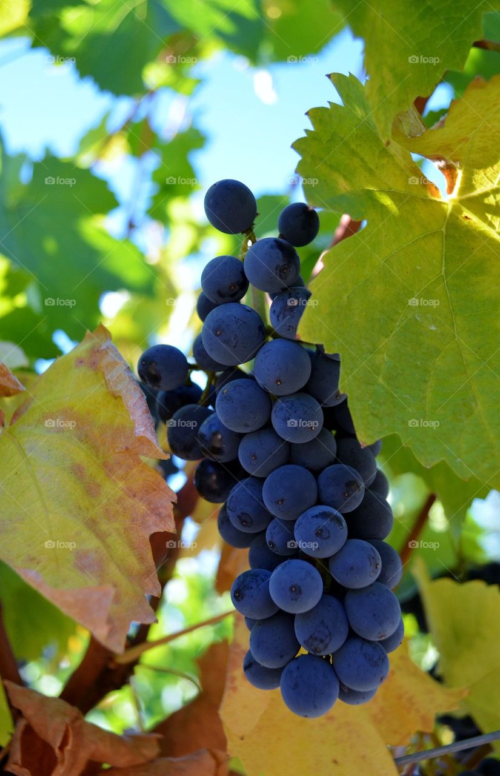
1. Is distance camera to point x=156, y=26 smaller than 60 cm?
yes
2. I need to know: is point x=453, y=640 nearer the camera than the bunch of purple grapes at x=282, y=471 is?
no
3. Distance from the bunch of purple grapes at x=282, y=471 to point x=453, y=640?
I'd say 136 mm.
